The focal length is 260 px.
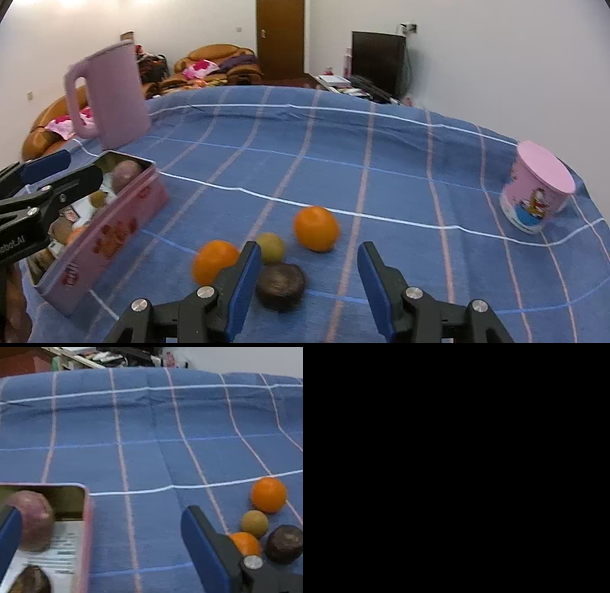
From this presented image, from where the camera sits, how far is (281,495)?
0.246 metres

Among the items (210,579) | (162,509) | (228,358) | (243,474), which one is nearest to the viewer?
(210,579)

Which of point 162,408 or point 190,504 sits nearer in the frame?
point 190,504

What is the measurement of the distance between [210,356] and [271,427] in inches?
45.04

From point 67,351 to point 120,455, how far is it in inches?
76.94

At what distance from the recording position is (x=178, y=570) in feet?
0.666

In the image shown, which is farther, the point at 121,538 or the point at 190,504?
the point at 190,504

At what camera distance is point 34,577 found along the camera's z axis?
0.500ft

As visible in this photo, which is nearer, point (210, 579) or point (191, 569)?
point (210, 579)

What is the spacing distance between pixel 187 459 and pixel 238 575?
0.250 m

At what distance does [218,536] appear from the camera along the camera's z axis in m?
0.098

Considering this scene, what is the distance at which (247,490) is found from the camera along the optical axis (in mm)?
284

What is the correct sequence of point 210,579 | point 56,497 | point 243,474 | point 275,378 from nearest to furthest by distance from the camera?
point 210,579 → point 56,497 → point 243,474 → point 275,378

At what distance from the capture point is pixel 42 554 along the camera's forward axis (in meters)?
0.201

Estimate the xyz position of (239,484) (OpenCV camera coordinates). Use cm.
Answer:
(10.2, 1.8, 29.0)

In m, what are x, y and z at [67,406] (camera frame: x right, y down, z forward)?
(-0.121, -0.092, 0.358)

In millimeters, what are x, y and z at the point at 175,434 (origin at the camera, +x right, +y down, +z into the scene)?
(34, -49, 364)

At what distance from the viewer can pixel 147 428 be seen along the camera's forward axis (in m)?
0.364

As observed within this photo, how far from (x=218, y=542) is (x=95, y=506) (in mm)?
178

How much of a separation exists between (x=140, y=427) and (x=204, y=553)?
11.21 inches

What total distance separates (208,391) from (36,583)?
350 millimetres

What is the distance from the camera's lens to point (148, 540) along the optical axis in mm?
225

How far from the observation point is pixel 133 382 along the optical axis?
37.9cm
